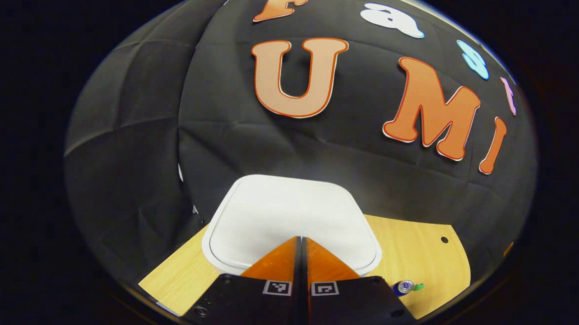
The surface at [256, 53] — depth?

0.447m

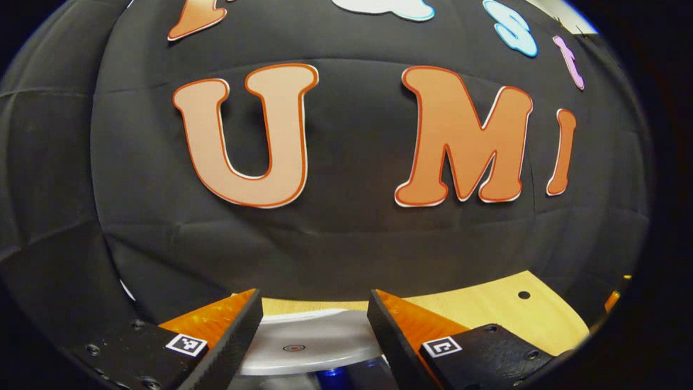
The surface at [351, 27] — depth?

0.364m

